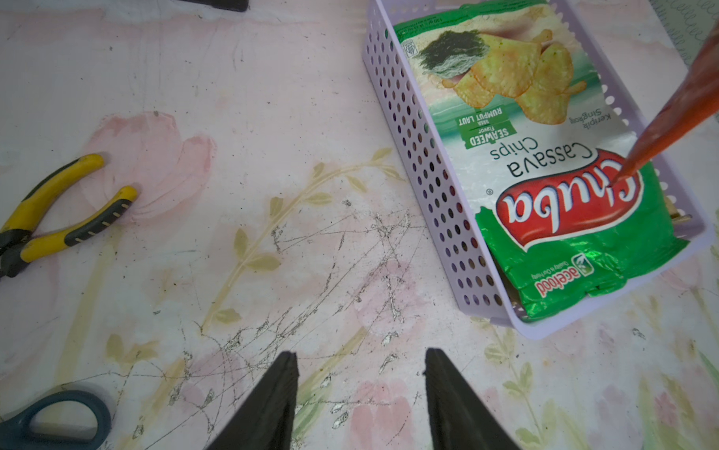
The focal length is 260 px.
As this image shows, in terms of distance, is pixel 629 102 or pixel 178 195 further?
pixel 629 102

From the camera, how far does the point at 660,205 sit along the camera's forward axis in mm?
233

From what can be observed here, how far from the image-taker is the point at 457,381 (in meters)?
0.08

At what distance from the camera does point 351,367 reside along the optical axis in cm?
24.0

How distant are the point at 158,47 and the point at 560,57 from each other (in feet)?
1.38

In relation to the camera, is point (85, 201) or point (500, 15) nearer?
point (85, 201)

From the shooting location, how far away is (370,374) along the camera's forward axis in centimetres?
24.1

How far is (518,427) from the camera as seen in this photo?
254 mm

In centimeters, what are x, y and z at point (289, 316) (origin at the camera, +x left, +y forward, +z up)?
(6.2, 24.1, -7.6)

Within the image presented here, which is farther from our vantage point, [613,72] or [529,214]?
[613,72]

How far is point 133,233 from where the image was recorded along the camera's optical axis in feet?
0.77

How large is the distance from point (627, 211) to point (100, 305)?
1.449ft

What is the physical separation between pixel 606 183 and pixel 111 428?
0.43m

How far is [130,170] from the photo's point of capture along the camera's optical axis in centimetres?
24.6

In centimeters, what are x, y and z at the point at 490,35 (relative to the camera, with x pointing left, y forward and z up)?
(-13.1, 25.8, 17.7)

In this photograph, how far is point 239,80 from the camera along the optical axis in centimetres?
29.1

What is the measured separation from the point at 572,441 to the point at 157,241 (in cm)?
42.2

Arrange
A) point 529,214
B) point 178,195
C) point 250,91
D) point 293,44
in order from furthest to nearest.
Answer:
point 293,44 → point 250,91 → point 178,195 → point 529,214

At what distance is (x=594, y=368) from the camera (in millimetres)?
284

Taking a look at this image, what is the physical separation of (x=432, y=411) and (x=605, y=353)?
323mm

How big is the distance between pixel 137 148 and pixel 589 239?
0.41m

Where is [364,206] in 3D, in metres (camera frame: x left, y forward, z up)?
(-0.005, 0.281, 0.018)

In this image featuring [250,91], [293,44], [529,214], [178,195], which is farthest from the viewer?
[293,44]
